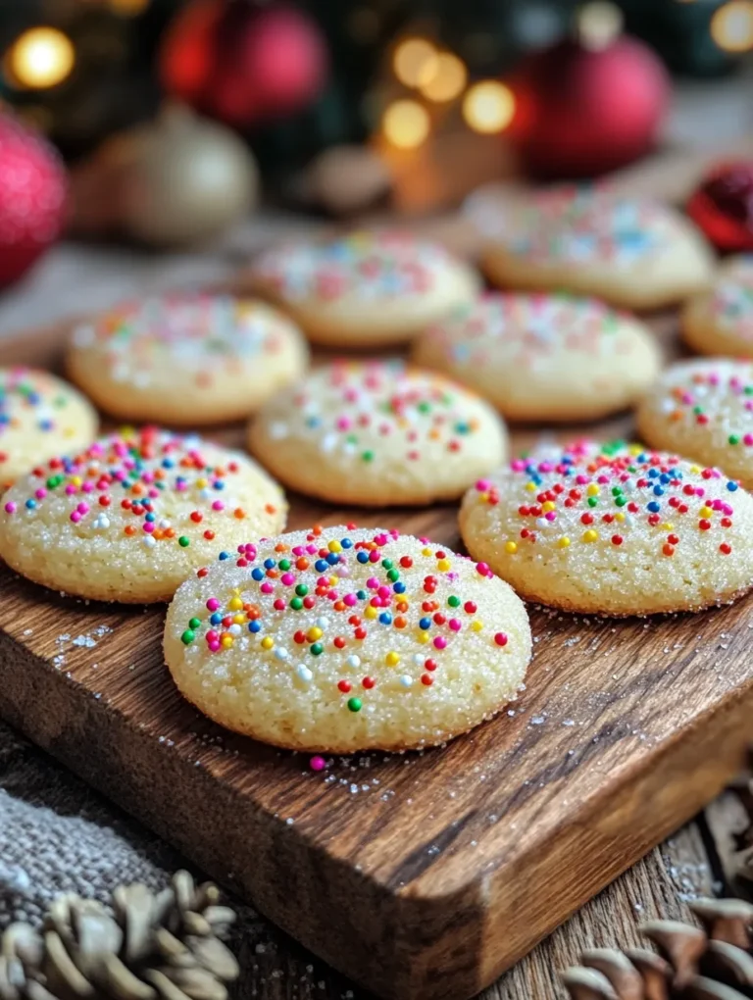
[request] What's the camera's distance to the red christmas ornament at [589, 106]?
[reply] 78.3 centimetres
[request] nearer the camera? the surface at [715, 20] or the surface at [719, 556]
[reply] The surface at [719, 556]
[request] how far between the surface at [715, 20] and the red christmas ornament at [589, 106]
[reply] 10.1 centimetres
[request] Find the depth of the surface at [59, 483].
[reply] 56.7 centimetres
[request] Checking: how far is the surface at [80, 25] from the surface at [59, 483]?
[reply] 29.3 centimetres
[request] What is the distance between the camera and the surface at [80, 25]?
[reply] 78.2 centimetres
